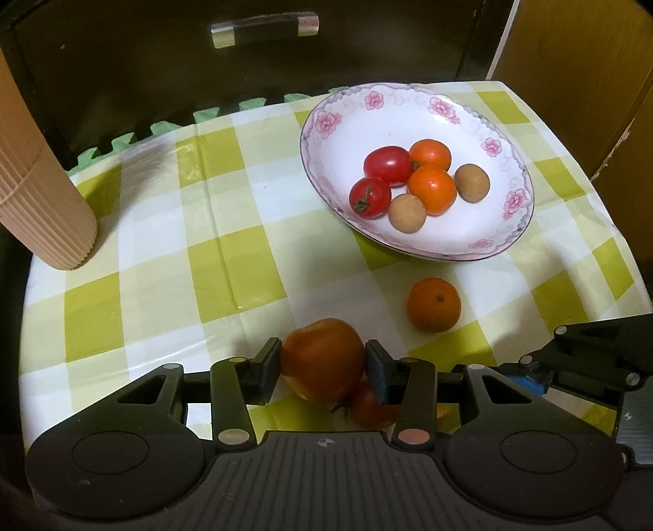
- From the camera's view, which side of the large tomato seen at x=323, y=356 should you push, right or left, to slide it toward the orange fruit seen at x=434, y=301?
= left
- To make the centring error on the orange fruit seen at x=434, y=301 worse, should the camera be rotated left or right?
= left
